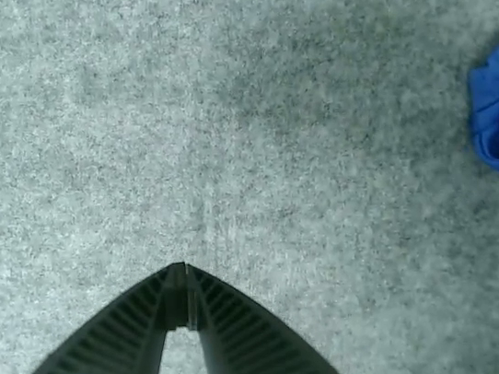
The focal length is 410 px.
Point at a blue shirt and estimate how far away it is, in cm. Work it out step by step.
Pixel: (493, 111)
Opposite edges: (486, 57), (486, 163)
Size in the image = 163 - 57 = 106 px
True size ≈ 4.7 cm
Distance from the camera = focal length · true size / size in the image = 410 · 4.7 / 106 = 18.2 cm
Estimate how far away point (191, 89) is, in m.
0.197
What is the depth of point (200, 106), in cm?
19.9
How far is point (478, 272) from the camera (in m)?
0.209
